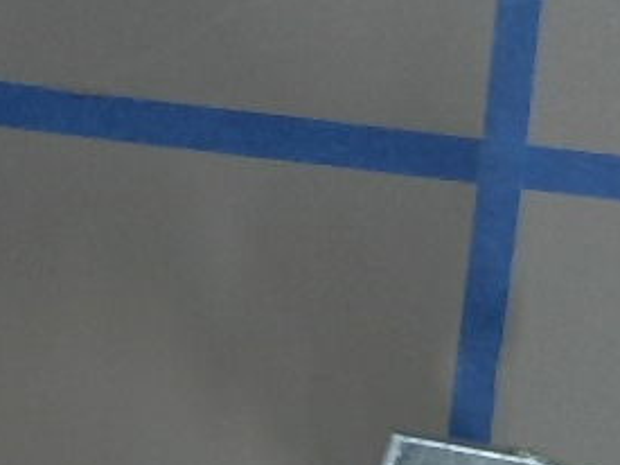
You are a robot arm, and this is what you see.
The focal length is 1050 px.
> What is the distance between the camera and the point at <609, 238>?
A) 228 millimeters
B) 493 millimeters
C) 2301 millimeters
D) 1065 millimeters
A)
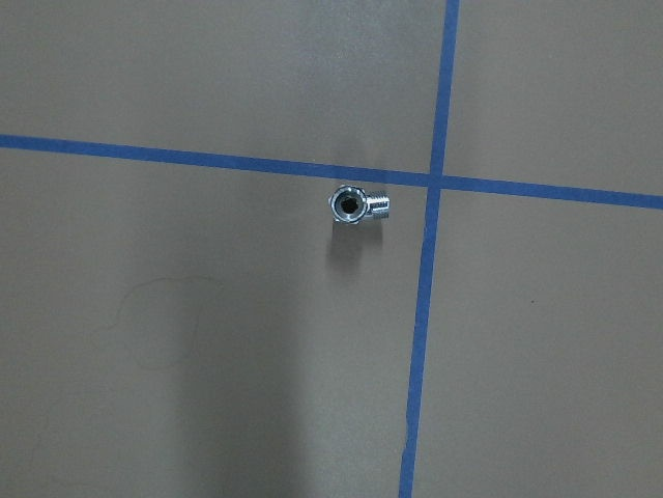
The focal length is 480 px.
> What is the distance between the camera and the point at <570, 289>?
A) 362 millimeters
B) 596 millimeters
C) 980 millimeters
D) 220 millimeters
A)
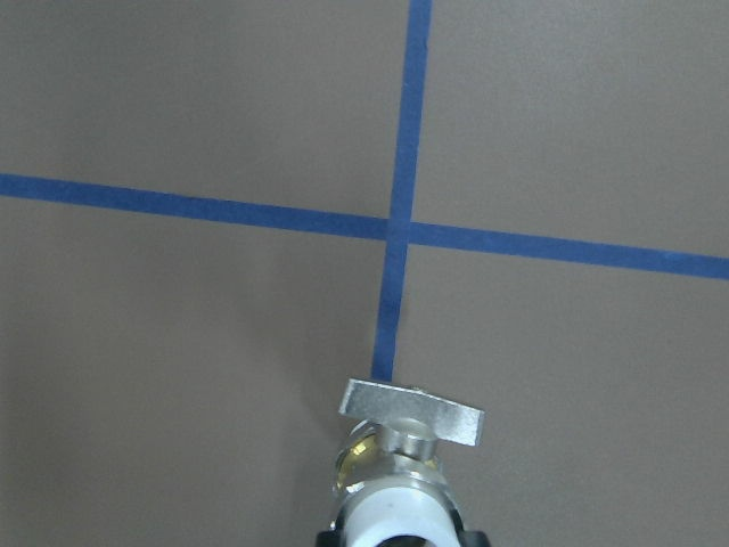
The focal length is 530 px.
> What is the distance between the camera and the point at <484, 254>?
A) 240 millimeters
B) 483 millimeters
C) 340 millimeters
A)
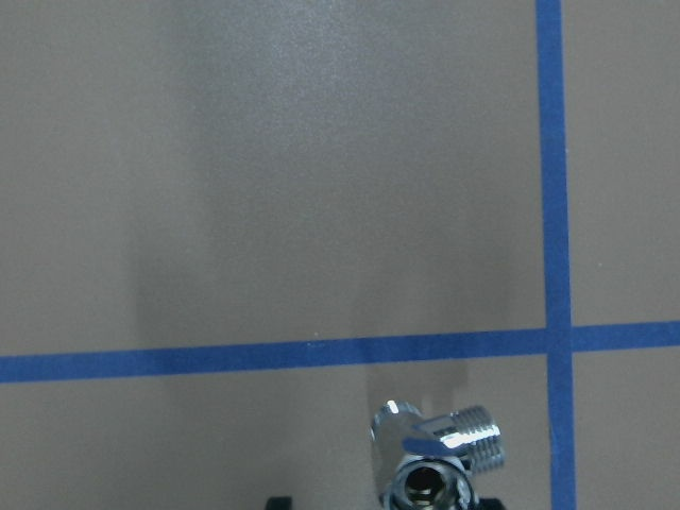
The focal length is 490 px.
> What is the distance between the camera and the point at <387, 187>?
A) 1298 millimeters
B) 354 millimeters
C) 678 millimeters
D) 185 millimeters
D)
